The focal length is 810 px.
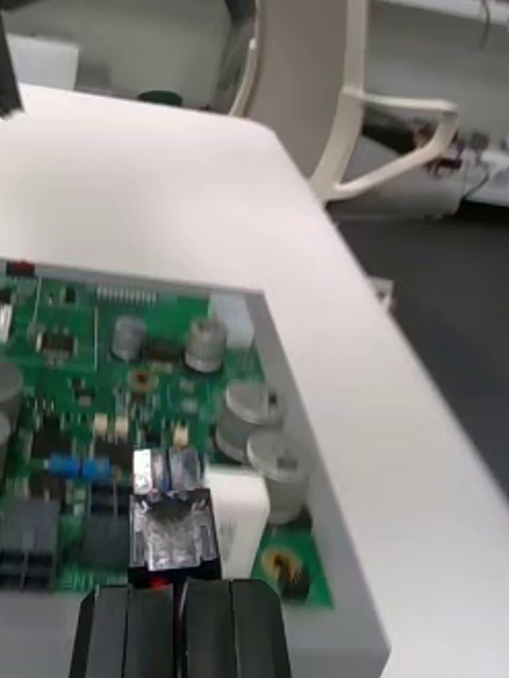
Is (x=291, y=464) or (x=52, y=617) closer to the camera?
(x=52, y=617)

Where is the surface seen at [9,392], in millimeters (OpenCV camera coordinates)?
(-61, 13, 202)

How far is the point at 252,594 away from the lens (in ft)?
0.337

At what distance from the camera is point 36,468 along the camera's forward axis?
20.2cm

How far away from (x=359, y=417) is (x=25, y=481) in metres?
0.378

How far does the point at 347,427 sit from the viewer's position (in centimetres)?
54.0

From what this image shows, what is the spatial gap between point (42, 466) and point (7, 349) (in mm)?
55

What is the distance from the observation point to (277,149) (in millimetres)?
1041

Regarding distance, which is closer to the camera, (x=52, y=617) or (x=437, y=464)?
(x=52, y=617)

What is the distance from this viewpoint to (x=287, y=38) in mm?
1742

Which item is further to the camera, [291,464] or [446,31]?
[446,31]

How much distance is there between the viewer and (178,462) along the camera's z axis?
129 mm

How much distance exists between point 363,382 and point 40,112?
0.594 metres

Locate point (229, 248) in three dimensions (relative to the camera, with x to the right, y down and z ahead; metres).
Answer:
(-0.023, -0.084, 0.740)

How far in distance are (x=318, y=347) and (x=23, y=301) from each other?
0.375 m

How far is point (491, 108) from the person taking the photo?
3558mm

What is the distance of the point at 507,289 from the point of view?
301.7 cm

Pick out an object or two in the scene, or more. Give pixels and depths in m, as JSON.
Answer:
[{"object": "board", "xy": [25, 415], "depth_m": 0.221}]
